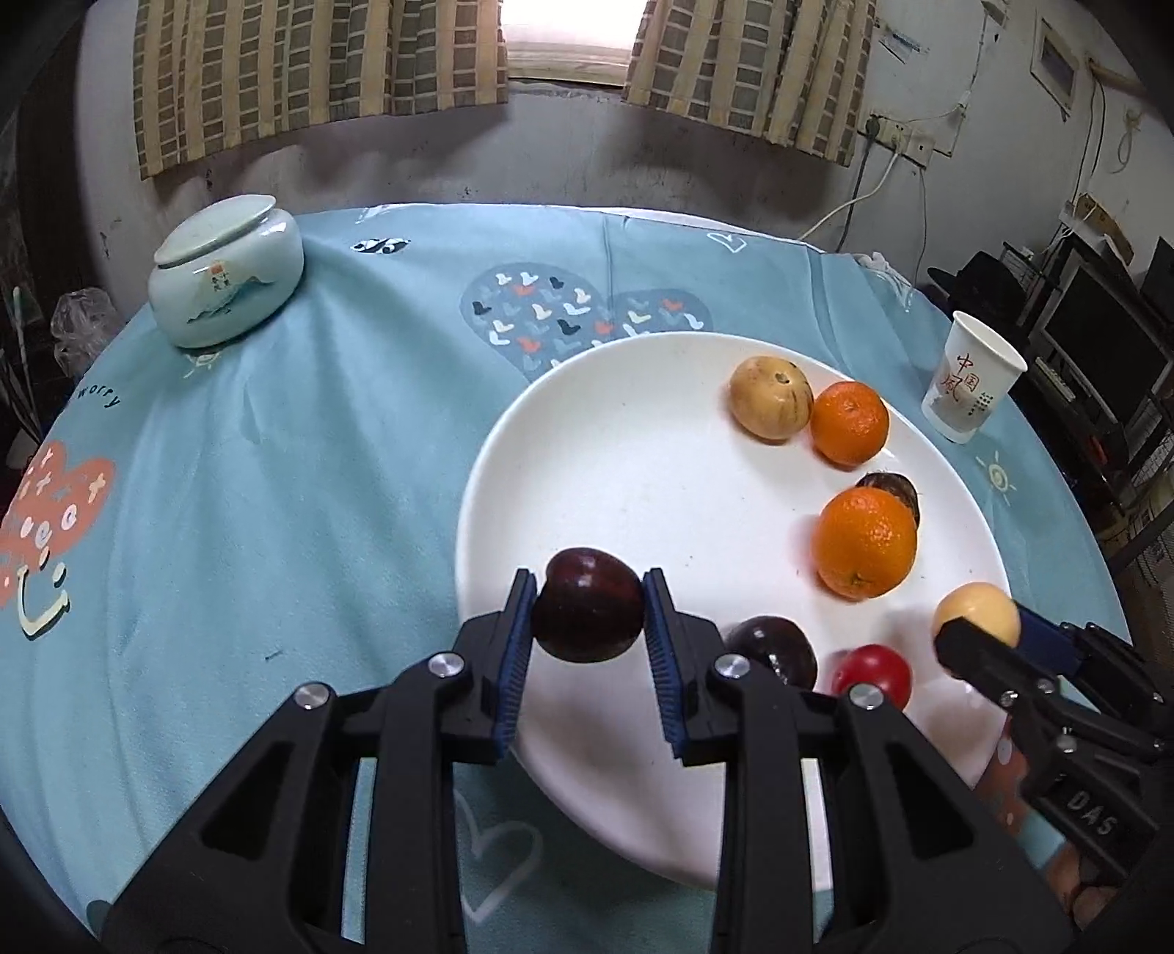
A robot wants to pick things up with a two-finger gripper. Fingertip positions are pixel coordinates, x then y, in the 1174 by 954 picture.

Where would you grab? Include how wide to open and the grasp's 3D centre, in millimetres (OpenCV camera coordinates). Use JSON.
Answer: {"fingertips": [[787, 524], [905, 589]], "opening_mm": 67, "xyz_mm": [112, 40, 166]}

